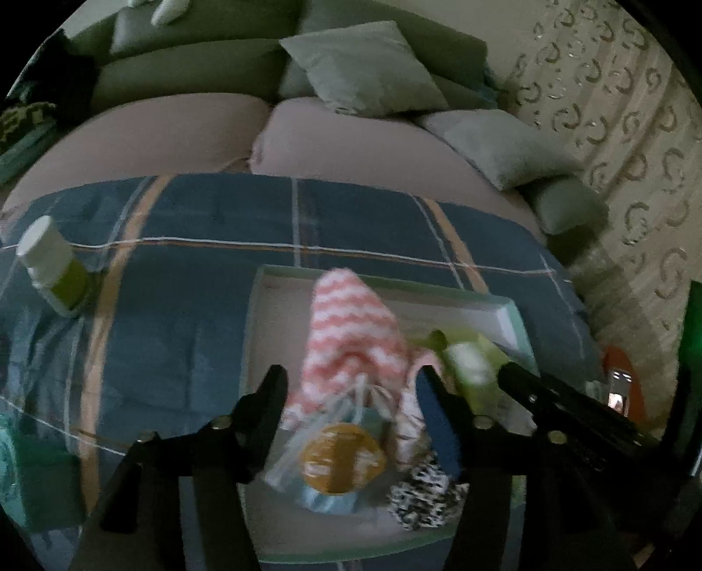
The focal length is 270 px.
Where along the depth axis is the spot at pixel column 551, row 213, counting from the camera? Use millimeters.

Around 571 mm.

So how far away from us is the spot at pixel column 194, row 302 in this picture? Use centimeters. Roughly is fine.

It's about 22 cm away.

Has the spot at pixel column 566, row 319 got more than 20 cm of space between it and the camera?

Yep.

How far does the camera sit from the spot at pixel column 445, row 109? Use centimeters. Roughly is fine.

Approximately 66 cm.

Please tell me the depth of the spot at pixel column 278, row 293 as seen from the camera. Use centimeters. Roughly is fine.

24 cm from the camera.

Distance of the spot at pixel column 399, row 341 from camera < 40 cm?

Yep.

